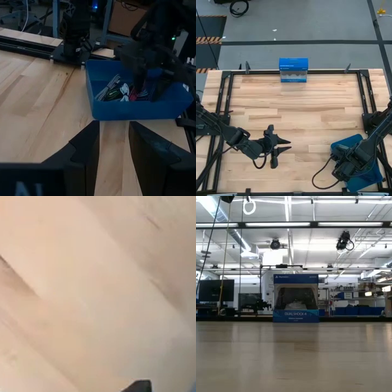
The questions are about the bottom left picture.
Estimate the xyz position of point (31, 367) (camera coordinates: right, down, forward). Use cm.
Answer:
(-3.1, 3.6, 21.0)

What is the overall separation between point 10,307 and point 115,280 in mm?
54

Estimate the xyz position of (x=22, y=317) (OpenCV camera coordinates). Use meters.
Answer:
(-0.034, 0.012, 0.205)

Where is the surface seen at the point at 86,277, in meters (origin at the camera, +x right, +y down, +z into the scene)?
(-0.004, -0.007, 0.188)

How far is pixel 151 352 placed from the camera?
0.185m

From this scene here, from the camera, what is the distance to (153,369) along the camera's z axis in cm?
18.7

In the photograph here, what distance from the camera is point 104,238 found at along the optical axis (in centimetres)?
18.0

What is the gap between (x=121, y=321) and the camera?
0.612 feet

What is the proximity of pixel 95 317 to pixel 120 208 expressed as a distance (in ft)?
0.165

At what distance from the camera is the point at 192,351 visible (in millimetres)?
177

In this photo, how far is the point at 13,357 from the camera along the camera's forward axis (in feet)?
0.697

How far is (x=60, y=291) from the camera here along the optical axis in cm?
19.4

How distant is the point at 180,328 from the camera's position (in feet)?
0.581

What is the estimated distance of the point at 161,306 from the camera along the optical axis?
7.01 inches
